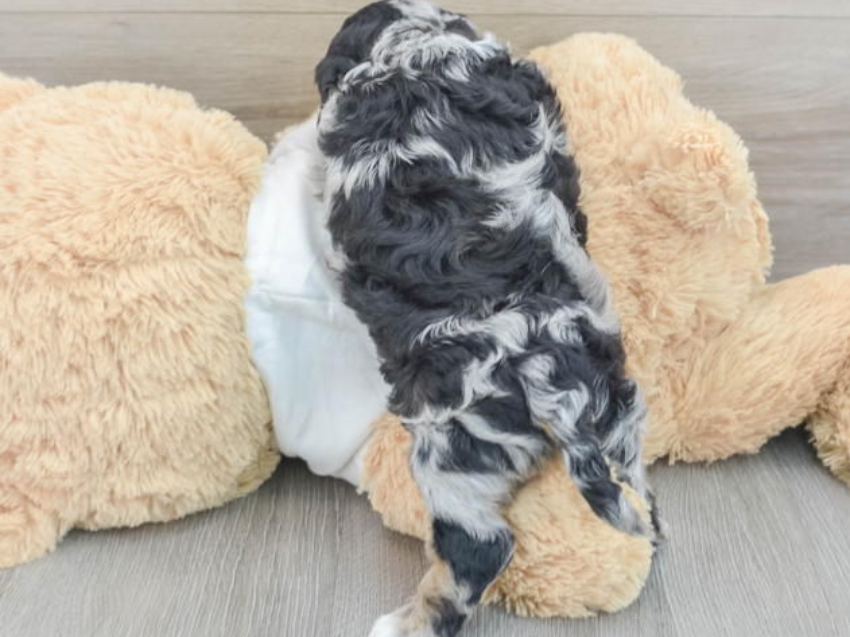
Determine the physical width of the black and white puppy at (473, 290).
Close to 12.2 centimetres.
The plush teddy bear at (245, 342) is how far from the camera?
68.3 centimetres.
